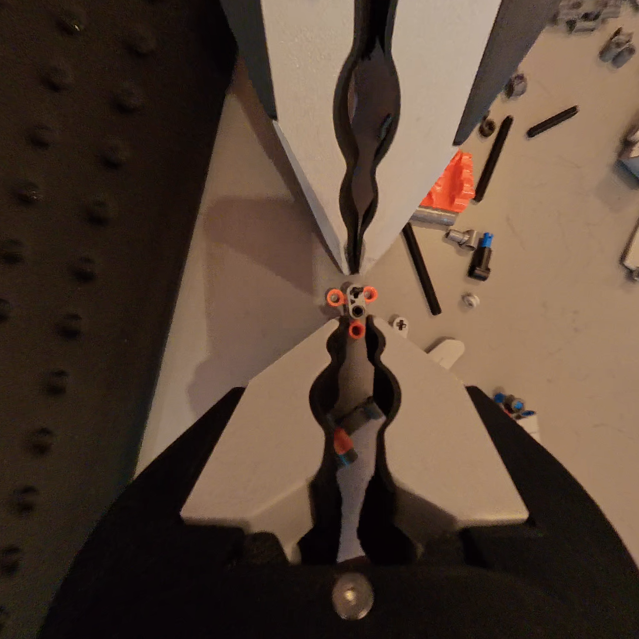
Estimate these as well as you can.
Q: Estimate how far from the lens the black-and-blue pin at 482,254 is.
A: Roughly 17.1 centimeters
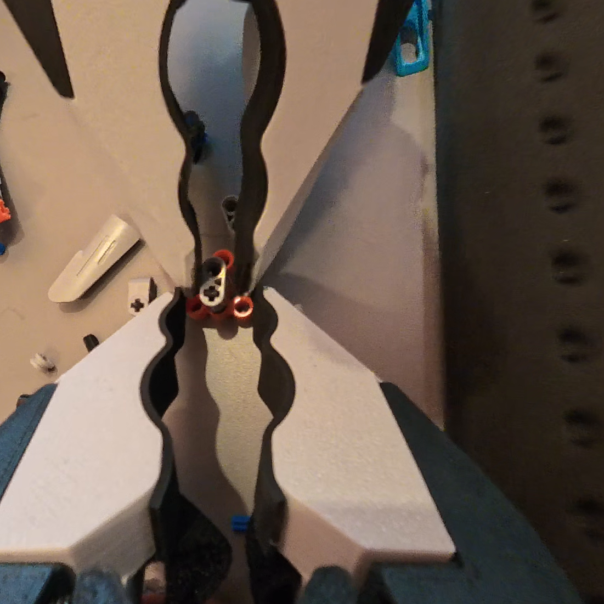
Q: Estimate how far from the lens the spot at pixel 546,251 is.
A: Roughly 14.1 centimeters
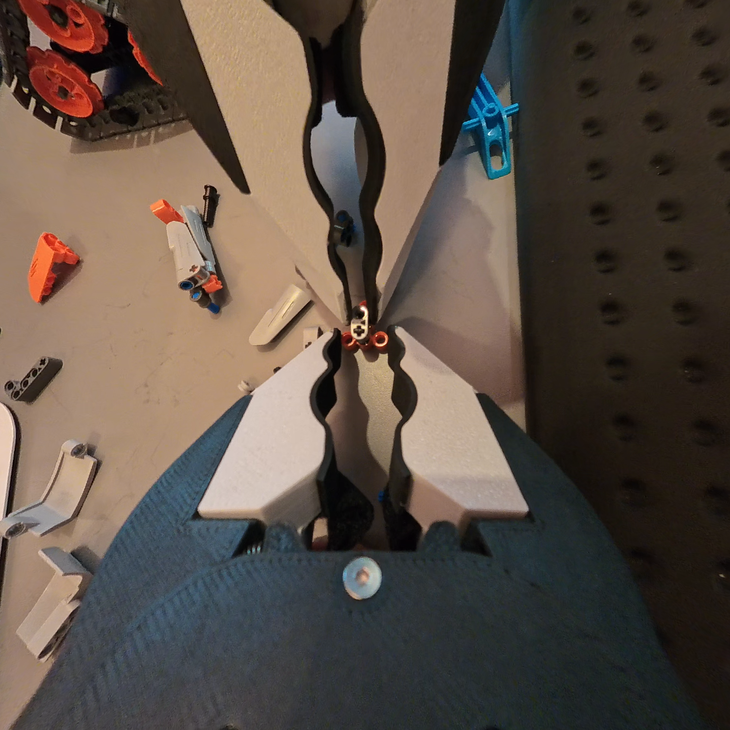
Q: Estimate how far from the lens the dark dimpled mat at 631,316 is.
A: Roughly 11.7 centimeters
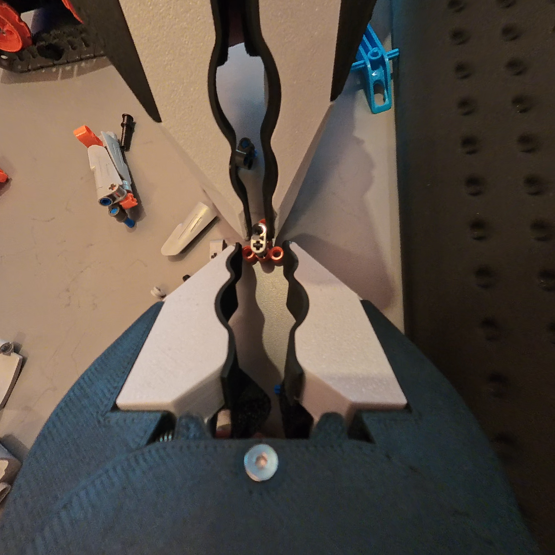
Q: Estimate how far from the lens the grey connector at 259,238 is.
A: Roughly 13.4 centimeters
